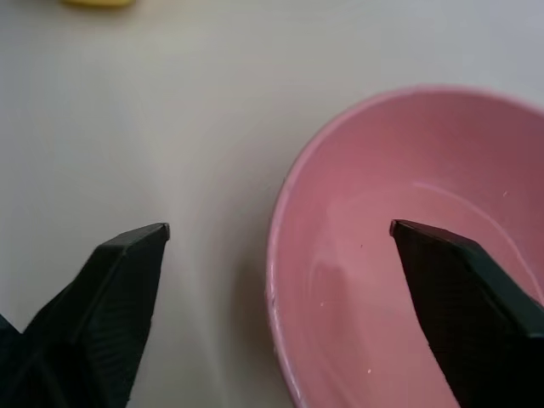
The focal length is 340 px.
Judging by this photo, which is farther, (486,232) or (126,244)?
(486,232)

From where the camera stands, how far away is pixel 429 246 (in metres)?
0.08

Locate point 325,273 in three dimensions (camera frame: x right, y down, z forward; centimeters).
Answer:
(2.3, 2.7, 13.2)

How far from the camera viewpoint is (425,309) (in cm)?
8.4

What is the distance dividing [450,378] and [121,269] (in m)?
0.08

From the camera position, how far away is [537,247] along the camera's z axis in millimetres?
146

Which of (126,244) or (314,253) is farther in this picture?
(314,253)

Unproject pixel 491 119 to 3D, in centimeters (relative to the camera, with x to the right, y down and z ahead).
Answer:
(9.0, -3.4, 13.3)

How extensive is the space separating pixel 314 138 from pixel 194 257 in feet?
0.25

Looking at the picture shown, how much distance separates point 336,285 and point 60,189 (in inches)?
4.90

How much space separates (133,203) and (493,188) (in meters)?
0.17

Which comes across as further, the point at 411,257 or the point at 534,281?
the point at 534,281

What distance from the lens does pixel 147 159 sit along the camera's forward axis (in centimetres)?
15.8

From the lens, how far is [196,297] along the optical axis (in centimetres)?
13.6

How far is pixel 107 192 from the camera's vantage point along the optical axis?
149 mm

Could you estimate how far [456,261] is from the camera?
7.1 centimetres

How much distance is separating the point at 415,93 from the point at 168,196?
109mm

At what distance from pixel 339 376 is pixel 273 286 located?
2.31 inches

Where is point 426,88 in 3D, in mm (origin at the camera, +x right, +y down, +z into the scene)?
(57, -41, 118)

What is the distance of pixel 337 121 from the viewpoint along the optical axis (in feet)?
0.34

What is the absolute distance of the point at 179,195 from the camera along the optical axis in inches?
6.02
